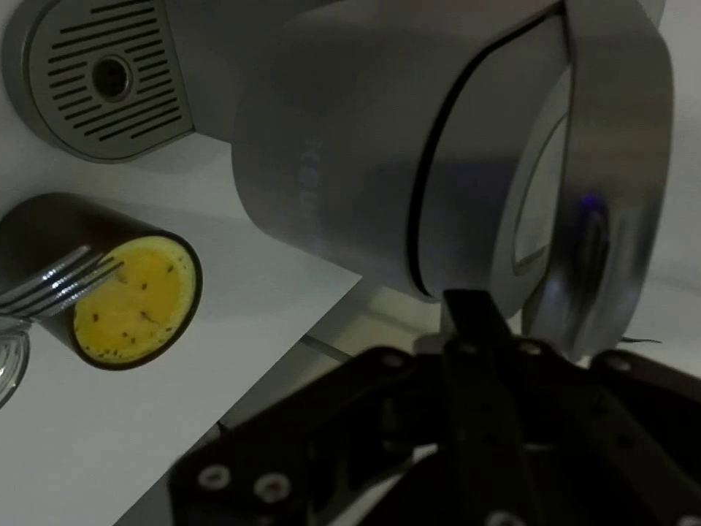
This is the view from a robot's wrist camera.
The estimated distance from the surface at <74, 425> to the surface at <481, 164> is 44.3 centimeters.
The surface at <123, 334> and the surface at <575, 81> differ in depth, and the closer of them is the surface at <575, 81>.
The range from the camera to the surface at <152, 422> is 54.4 centimeters.
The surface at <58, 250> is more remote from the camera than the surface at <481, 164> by 15.5 centimeters.
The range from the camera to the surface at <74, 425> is 47.0 centimeters.
